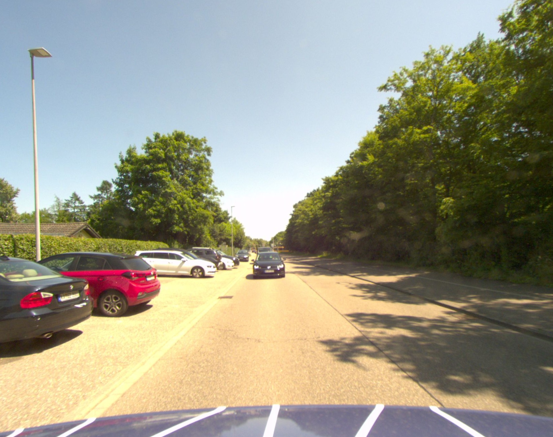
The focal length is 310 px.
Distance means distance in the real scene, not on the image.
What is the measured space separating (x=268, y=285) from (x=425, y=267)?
32.3ft

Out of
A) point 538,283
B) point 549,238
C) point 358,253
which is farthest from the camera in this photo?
point 358,253

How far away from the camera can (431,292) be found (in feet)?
32.7

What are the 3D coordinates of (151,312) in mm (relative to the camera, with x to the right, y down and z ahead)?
(-3346, 2548, 8028)

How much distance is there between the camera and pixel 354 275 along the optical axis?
56.7 feet

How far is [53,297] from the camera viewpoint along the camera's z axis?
466cm

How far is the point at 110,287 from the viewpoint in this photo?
689 cm

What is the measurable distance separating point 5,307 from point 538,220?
1774 cm

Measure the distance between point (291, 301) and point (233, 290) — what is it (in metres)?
4.66

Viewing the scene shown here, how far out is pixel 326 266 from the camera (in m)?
25.3

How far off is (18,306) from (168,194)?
2892 centimetres

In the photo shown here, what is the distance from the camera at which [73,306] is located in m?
5.10

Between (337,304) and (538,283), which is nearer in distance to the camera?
(337,304)

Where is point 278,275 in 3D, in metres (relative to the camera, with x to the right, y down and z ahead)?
(0.13, 3.25, 17.16)

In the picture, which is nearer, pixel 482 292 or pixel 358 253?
pixel 482 292

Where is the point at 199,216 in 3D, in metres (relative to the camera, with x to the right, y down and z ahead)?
(-8.00, -0.08, 32.27)

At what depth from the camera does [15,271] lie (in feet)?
16.6

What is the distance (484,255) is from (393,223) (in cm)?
1154

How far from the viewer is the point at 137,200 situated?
30744 millimetres

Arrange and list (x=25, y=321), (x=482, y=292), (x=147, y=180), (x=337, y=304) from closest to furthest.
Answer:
(x=25, y=321), (x=337, y=304), (x=482, y=292), (x=147, y=180)

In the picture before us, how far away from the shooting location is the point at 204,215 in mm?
32221

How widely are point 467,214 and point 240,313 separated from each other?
1455cm
